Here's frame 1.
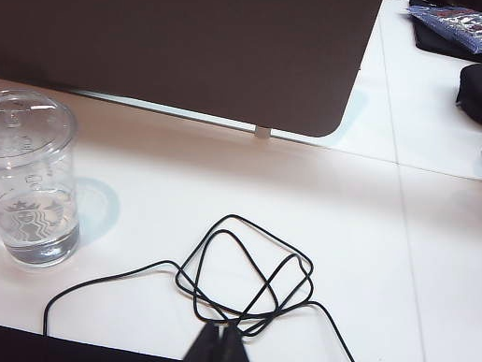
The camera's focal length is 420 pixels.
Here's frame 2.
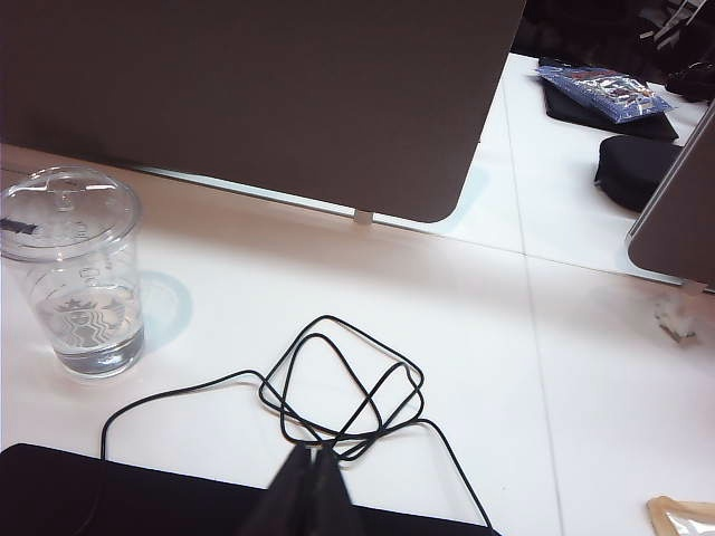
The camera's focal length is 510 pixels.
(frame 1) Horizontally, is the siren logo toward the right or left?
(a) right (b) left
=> b
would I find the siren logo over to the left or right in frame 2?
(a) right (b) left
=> b
